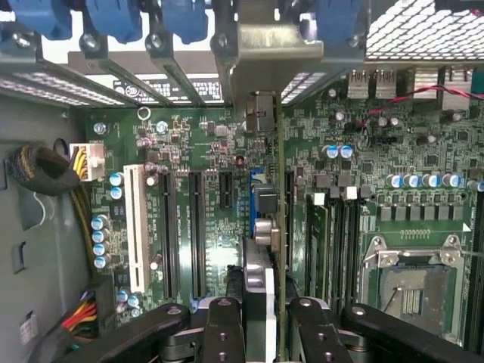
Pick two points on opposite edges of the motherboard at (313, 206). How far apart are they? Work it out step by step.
Real size ≈ 27.4 cm
Endpoints: (91, 193), (476, 216)
Size in the image = √((476 − 91)² + (216 − 193)²) = 386 px
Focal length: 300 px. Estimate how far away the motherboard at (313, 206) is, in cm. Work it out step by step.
Distance from the camera = focal length × real size ÷ size in the image = 300 × 27.4 ÷ 386 = 21.3 cm
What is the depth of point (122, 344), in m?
0.080
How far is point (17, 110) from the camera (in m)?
0.147
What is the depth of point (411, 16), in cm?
10.8
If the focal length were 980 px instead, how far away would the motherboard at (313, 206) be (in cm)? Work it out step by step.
Distance from the camera = focal length × real size ÷ size in the image = 980 × 27.4 ÷ 386 = 69.6 cm
